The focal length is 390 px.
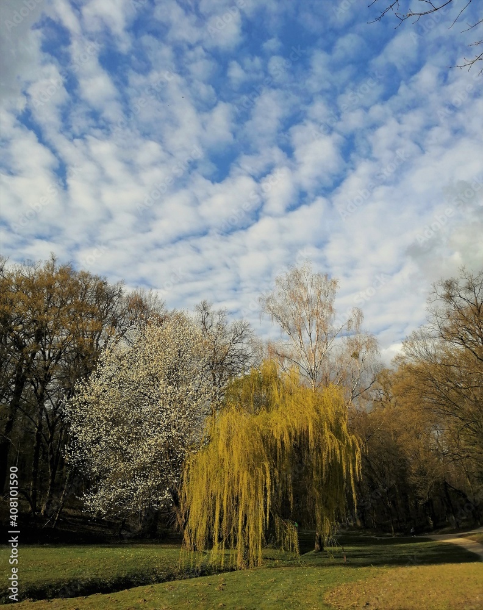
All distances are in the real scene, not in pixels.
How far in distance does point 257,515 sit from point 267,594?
3.20 metres

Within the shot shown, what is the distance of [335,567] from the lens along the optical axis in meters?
12.5

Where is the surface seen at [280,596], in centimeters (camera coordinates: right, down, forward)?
(84, 629, 838)

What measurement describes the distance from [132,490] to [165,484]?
5.43ft

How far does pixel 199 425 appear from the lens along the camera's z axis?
60.5ft

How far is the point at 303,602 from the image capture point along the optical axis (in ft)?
25.9

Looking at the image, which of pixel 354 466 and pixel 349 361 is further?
pixel 349 361

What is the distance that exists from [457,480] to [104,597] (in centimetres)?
2990

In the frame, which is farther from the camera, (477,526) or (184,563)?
(477,526)

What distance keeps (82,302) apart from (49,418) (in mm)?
8917

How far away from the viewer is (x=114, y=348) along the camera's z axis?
20.9 meters

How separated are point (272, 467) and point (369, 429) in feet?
71.5

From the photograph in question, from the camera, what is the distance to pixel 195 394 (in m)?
19.2

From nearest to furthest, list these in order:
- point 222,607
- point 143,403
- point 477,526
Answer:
point 222,607
point 143,403
point 477,526

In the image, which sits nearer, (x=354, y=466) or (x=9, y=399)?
(x=354, y=466)

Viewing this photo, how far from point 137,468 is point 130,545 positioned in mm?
3618

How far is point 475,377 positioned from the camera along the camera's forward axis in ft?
65.7

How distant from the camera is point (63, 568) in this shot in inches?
441

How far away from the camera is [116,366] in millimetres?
19781

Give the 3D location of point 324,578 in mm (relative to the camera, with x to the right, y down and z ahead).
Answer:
(2211, 7318, 10391)

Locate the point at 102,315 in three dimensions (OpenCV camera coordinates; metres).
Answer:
(-9.26, 0.71, 25.81)

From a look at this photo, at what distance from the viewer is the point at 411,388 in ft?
73.1

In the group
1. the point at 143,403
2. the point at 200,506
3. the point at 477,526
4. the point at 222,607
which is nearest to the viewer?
the point at 222,607
